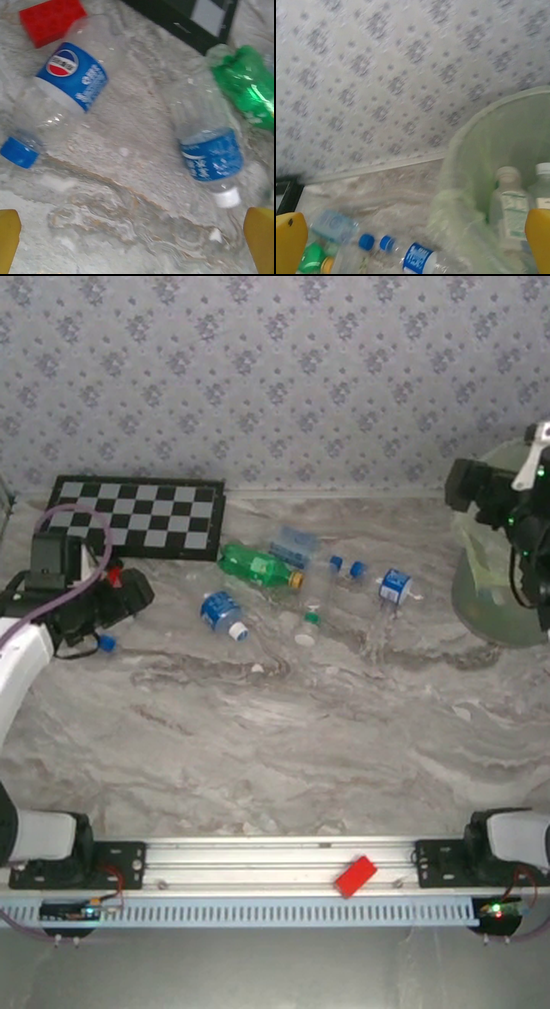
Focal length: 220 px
How far sideways must you move the gripper to be aligned with the crumpled green bottle located at (251, 94)? [mm] Return JSON. Use signs: + is right.
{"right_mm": 158}
Move the end effector until it points at the small red block located at (53, 20) — how far in each direction, sideways and vertical? [mm] Return JSON. Positive means right and up.
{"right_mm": -79, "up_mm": 82}
What advance is still needed to bring the fingertips level with the small red block located at (53, 20)? [mm] Return JSON.
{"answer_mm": 186}
